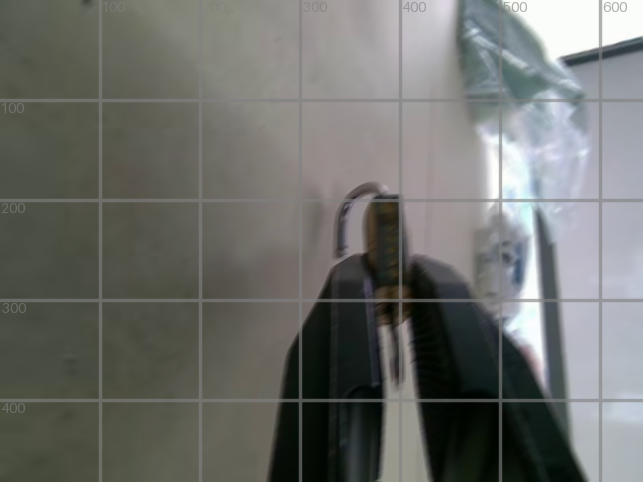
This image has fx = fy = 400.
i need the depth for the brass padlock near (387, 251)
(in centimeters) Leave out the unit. 9.2
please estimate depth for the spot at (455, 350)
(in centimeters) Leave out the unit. 6.2
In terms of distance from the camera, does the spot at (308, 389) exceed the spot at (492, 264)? No
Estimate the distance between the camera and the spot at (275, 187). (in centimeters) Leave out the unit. 11.5
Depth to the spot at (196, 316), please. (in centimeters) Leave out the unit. 8.4
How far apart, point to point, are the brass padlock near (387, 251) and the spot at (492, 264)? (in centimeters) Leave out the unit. 37.0
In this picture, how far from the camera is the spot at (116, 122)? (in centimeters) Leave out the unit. 7.0
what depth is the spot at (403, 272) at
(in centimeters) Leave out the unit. 8.8
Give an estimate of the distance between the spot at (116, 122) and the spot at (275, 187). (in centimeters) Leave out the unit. 5.1
